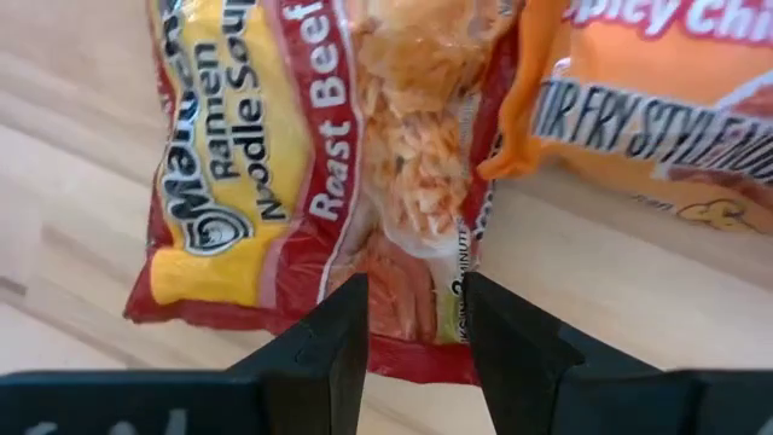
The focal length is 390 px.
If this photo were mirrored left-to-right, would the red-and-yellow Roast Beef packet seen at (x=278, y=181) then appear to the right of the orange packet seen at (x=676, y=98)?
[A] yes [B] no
A
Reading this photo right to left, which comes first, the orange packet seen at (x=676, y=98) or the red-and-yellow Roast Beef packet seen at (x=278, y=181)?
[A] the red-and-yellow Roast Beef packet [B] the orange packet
B
